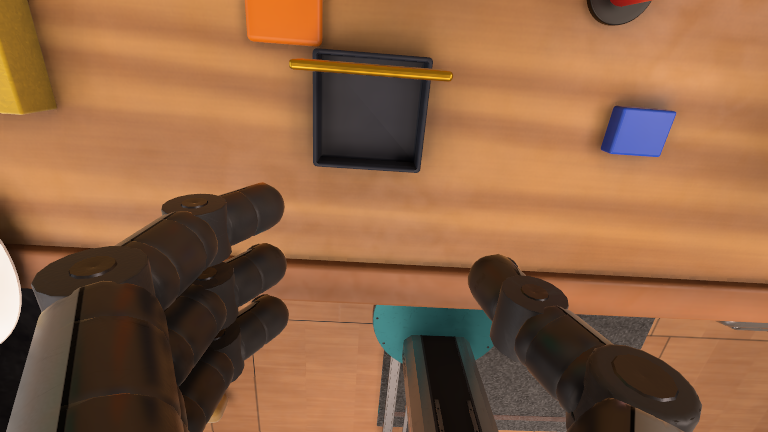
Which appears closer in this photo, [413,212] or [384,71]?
[384,71]

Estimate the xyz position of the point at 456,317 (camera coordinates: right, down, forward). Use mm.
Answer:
(232, 325, 1162)

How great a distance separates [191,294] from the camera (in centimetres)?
9.9

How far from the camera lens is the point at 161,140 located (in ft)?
0.897

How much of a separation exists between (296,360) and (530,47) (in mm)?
1565

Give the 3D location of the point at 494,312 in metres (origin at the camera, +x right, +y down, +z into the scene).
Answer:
(0.036, 0.031, 0.118)

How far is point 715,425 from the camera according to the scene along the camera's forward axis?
1.778 m

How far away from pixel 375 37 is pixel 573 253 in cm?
24.4

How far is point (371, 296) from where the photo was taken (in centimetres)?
32.3

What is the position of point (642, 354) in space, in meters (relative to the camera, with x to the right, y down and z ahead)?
(0.063, 0.034, 0.088)

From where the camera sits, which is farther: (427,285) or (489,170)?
(427,285)

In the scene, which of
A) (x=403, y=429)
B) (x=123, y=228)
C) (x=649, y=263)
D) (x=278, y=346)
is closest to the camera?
(x=123, y=228)

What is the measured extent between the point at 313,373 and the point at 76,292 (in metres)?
1.683

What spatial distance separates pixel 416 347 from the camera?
1.136 metres

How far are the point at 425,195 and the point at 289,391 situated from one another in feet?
5.304

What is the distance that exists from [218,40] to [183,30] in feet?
0.076

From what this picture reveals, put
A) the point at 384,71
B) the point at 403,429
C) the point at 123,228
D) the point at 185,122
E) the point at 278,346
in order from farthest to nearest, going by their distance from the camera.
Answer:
the point at 403,429
the point at 278,346
the point at 123,228
the point at 185,122
the point at 384,71

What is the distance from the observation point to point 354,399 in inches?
65.03

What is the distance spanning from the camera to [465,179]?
291 mm

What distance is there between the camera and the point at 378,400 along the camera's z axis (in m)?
1.658

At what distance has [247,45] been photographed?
0.249 m

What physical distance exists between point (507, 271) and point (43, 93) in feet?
1.053

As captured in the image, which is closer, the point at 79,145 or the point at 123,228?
the point at 79,145
